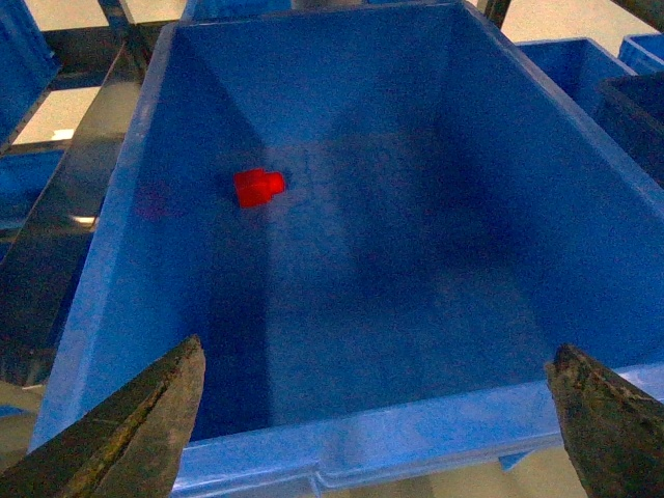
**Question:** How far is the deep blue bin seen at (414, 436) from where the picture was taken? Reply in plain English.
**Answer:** The distance between the lens and the deep blue bin seen at (414, 436) is 16.4 cm.

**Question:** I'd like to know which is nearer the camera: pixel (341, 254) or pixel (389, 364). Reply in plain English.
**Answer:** Checking pixel (341, 254) against pixel (389, 364), the one with less depth is pixel (389, 364).

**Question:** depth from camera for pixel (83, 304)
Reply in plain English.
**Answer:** Pixel (83, 304) has a depth from the camera of 21.4 cm.

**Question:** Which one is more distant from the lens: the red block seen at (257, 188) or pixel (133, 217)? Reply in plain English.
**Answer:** Given the red block seen at (257, 188) and pixel (133, 217), the farther one from the lens is the red block seen at (257, 188).

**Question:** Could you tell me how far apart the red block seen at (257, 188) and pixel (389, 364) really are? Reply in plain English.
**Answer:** The straight-line distance between the red block seen at (257, 188) and pixel (389, 364) is 26.4 cm.

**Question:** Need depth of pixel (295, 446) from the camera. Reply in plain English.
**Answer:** Relative to the camera, pixel (295, 446) sits at a depth of 16.2 cm.

